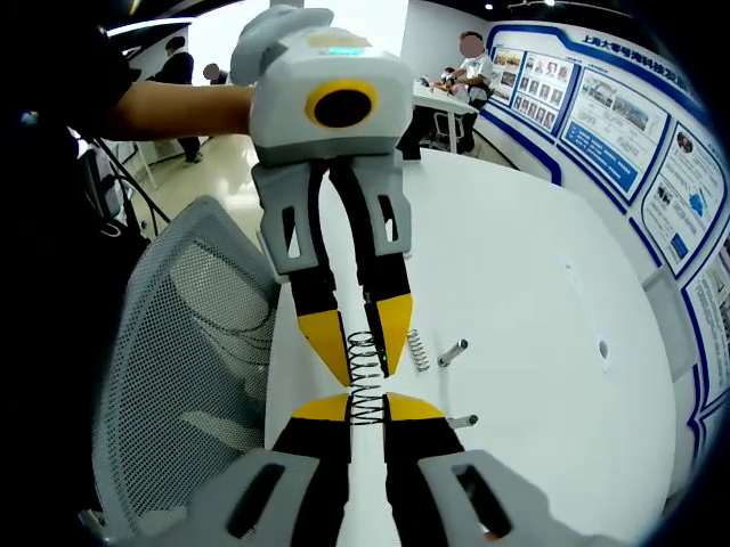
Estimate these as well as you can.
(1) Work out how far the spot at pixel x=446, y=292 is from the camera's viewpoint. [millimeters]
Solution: Approximately 346 millimeters.
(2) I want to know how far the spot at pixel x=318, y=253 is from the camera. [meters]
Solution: Approximately 0.122 meters.
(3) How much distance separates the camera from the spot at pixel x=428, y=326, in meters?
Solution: Approximately 0.310 meters.
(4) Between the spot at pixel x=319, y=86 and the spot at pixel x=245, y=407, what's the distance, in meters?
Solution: Approximately 0.329 meters.
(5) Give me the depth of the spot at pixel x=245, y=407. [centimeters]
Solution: Approximately 25.0 centimeters.
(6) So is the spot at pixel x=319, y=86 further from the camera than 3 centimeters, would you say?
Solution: Yes.
